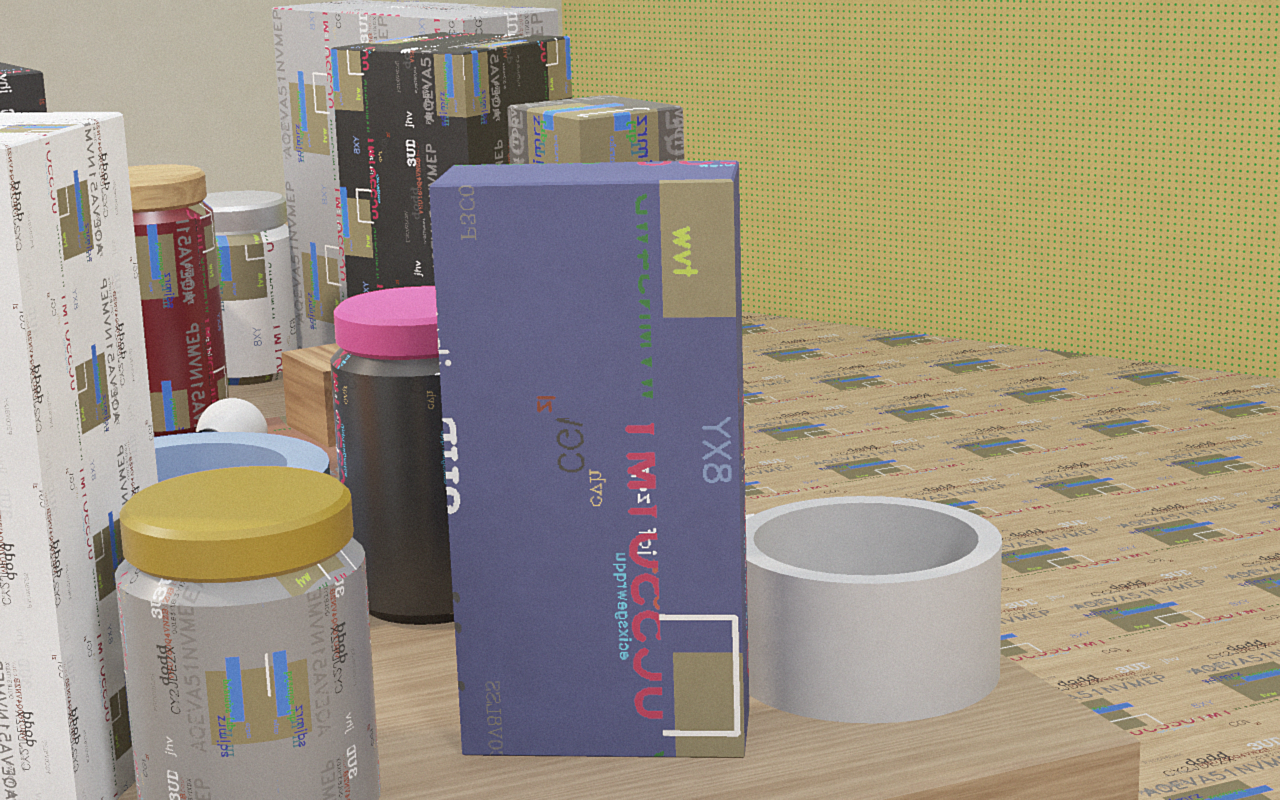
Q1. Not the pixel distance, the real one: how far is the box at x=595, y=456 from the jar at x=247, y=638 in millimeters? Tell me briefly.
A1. Around 121 millimetres, point to point.

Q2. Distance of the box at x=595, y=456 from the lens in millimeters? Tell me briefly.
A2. I'd say 634 millimetres.

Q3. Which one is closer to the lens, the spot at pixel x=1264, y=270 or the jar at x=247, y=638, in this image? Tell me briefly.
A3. Pretty sure it's the jar at x=247, y=638.

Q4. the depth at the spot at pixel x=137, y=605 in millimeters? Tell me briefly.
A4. It's about 582 millimetres away.

